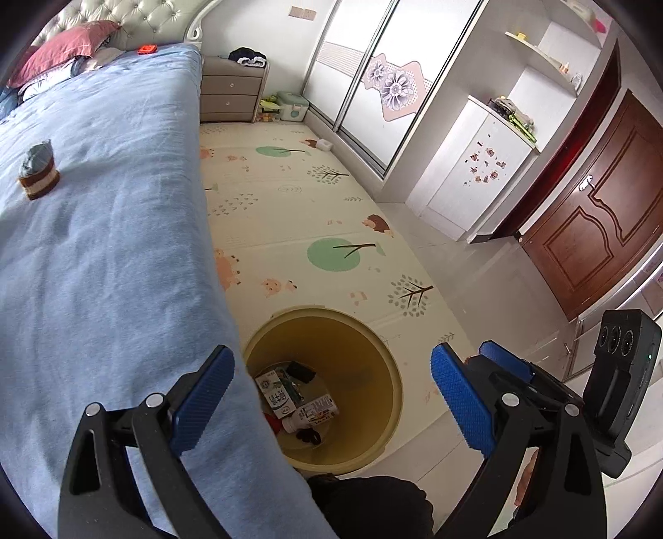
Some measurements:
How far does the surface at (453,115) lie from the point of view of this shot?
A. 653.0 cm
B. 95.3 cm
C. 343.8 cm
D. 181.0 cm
B

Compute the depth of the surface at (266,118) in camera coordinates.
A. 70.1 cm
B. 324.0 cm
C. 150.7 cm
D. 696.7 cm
C

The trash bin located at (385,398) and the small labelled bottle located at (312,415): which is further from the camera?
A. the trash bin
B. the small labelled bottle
B

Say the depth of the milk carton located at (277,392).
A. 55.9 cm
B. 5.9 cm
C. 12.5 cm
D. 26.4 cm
A

